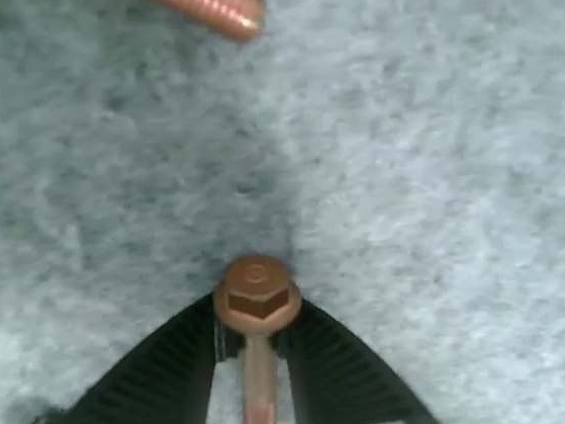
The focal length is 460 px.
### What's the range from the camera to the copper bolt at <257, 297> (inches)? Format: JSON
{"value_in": 3.5}

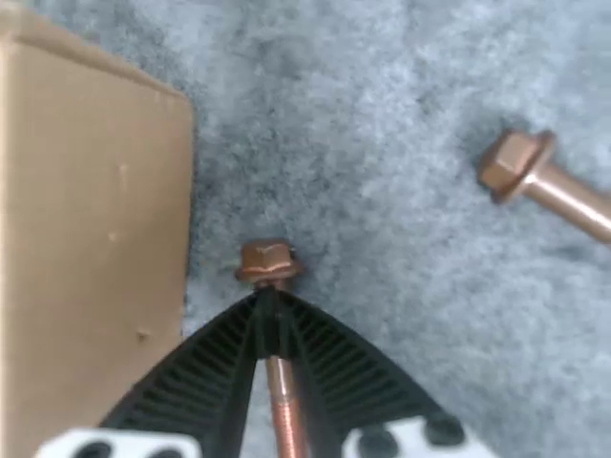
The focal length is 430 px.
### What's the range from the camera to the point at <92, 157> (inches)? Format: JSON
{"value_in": 3.5}

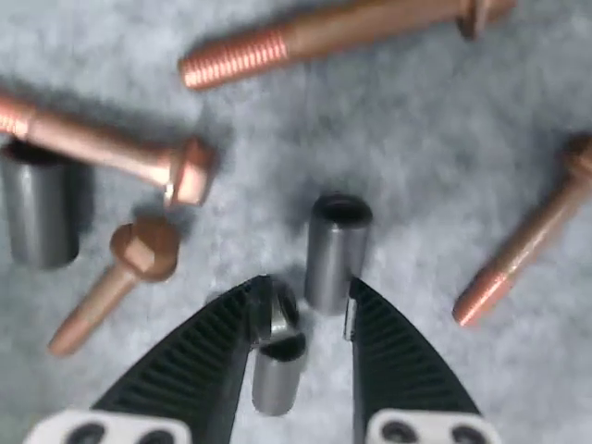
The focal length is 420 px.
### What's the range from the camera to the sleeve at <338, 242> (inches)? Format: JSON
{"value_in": 4.9}

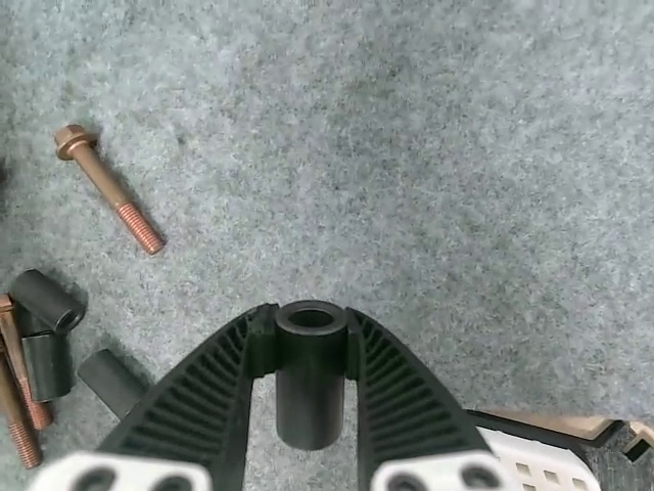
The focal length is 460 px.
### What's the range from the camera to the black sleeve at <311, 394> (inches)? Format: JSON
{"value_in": 4.9}

